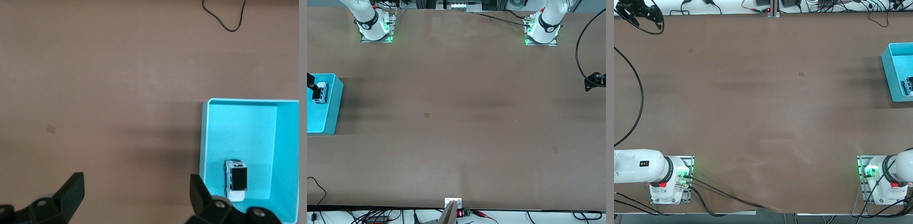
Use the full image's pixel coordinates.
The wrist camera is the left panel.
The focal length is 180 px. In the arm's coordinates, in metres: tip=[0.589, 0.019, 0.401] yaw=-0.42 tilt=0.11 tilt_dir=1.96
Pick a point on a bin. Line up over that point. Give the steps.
Bin: at (205, 140)
Where the gripper would land: (156, 126)
Error right in the image: about 0.133 m
Error up in the image: about -0.030 m
Image right, in the arm's axes = (cos(yaw), sin(yaw)) = (cos(-0.42), sin(-0.42)) = (0.913, -0.408)
Image up, in the arm's axes = (-sin(yaw), cos(yaw)) = (0.408, 0.913)
Move = error right * image right + error up * image up = 0.133 * (0.913, -0.408) + (-0.030) * (0.408, 0.913) = (0.109, -0.082) m
Target = tip + move = (0.589, 0.019) + (0.109, -0.082) = (0.698, -0.063) m
Length of the move = sqrt(0.109^2 + (-0.082)^2) = 0.136 m
Already lined up (within 0.02 m)? 0.136 >= 0.02, so no
